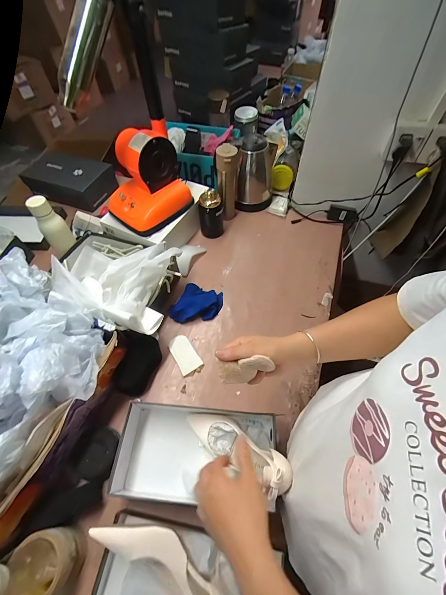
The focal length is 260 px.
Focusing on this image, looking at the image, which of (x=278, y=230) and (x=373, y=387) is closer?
(x=373, y=387)

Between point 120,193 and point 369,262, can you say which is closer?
point 120,193

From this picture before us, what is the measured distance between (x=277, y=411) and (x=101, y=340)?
42.5cm

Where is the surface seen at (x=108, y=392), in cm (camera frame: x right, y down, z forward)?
(-25.3, 21.0, 56.4)

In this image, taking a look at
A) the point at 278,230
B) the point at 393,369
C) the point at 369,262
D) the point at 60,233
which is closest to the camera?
the point at 393,369

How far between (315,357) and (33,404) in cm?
45.5

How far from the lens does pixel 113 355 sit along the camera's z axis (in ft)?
1.868

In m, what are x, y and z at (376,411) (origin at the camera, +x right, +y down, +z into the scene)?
(0.143, 0.106, 0.239)

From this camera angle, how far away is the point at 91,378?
0.483 meters

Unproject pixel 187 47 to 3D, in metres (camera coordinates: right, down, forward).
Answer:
(-0.126, -0.889, 0.910)

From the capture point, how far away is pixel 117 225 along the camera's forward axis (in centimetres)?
75.9

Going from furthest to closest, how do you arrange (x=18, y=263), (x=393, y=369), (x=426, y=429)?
(x=18, y=263) → (x=393, y=369) → (x=426, y=429)

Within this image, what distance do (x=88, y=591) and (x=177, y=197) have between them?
0.865 meters

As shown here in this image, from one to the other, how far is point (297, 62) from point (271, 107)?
61.3 cm

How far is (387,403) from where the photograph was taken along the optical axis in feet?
0.756

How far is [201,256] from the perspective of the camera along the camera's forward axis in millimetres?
834

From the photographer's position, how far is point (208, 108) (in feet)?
3.182

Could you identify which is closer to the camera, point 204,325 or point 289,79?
point 204,325

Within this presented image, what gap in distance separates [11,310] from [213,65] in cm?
104.1

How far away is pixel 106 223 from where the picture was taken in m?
0.770

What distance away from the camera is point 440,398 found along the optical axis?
19.6 centimetres

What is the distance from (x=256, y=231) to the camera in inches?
34.79

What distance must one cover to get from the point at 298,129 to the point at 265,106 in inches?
7.76
